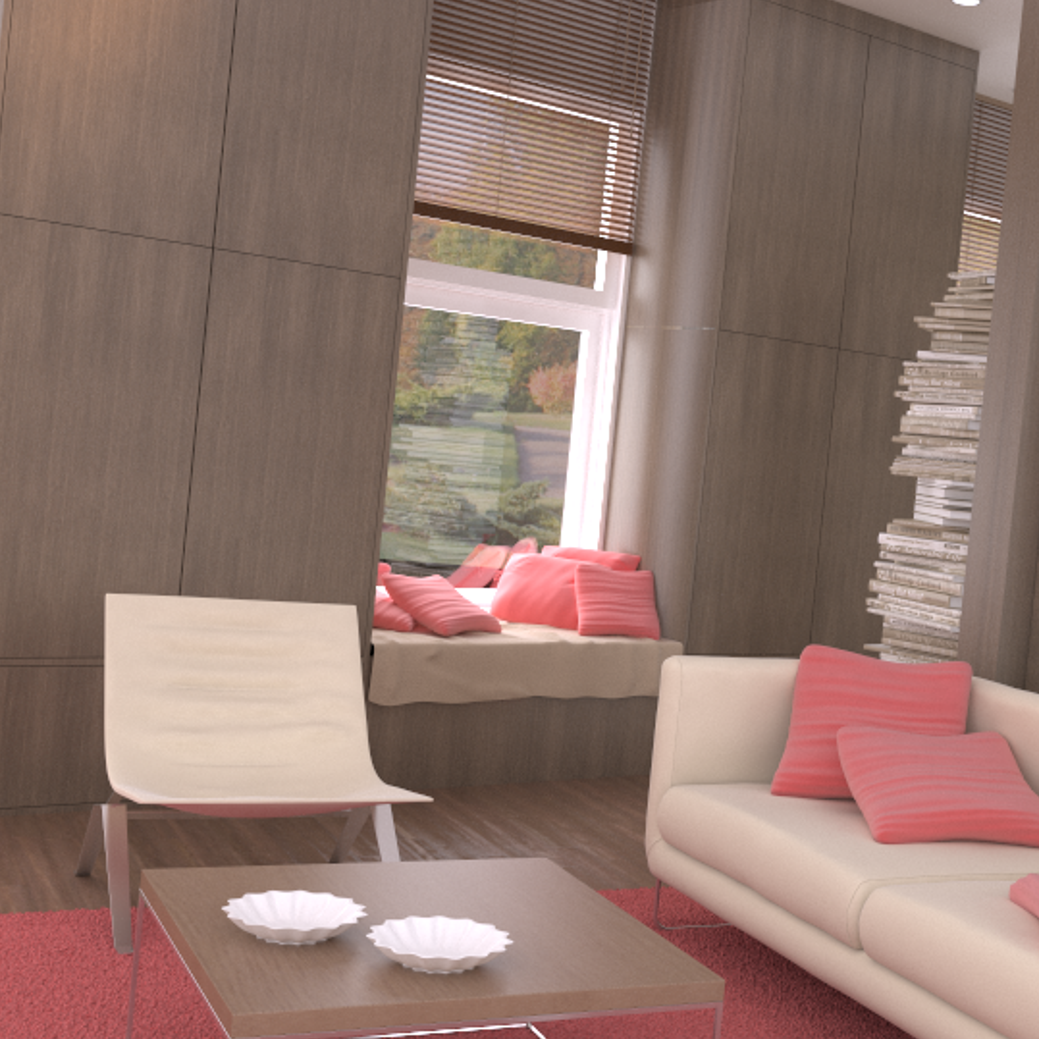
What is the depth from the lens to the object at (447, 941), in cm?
295.0
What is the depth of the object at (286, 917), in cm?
302.7
